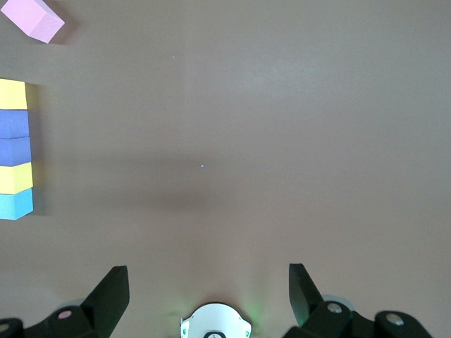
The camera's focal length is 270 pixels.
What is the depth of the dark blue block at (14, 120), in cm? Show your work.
True span ~ 5.8 cm
Edges: (14, 110), (14, 137)
Span in pixels = 137 - 110 = 27 px
Depth = focal length * true span / span in pixels = 270 * 5.8 / 27 = 58.0 cm
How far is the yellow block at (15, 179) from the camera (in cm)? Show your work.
True span ~ 5.9 cm
Edges: (14, 166), (16, 192)
Span in pixels = sqrt((16 - 14)**2 + (192 - 166)**2) = 26 px
Depth = focal length * true span / span in pixels = 270 * 5.9 / 26 = 61.3 cm
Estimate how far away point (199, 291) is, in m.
0.716
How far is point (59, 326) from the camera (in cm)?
9.7
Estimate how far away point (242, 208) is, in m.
0.664
